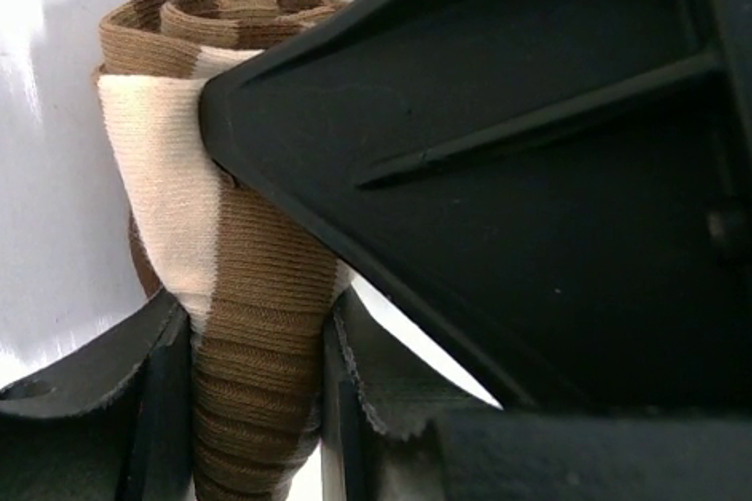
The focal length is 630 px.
Distance from the fingertips to the brown-and-cream striped sock at (246,345): 4.6 cm.
